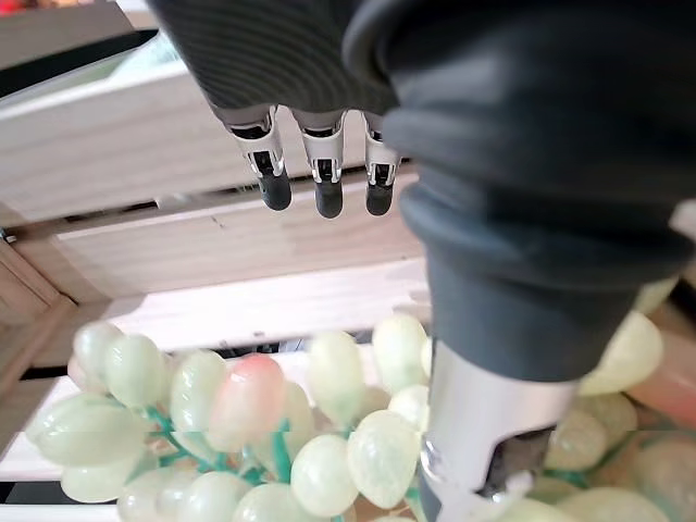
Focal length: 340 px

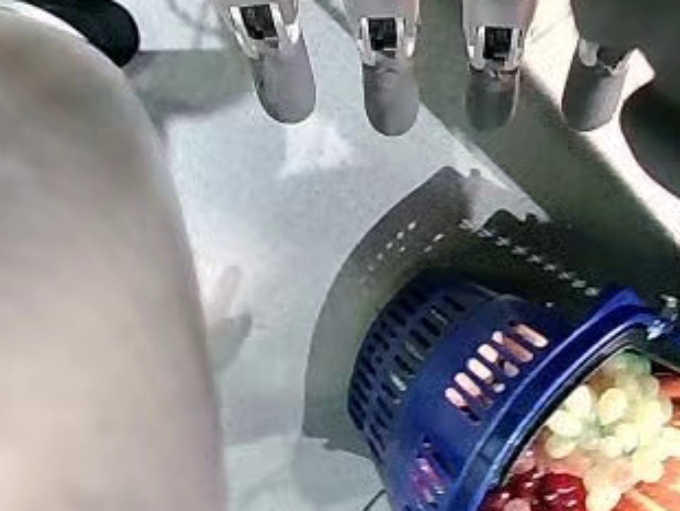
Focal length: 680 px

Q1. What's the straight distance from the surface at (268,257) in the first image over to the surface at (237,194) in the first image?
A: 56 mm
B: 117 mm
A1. A

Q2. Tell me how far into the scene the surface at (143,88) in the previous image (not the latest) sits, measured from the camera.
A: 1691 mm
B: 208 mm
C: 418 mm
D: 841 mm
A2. B

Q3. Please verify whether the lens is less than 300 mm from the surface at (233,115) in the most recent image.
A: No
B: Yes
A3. A

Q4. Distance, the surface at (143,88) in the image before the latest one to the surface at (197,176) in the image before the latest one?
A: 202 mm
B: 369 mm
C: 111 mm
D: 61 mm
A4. D

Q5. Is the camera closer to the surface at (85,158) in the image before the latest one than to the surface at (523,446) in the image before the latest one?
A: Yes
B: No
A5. B

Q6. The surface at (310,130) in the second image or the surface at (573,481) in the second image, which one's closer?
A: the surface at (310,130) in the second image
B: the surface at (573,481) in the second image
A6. B

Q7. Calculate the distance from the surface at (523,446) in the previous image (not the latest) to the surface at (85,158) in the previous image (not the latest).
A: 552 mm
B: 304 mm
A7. B

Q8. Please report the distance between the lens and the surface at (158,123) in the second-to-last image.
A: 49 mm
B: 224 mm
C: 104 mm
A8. B

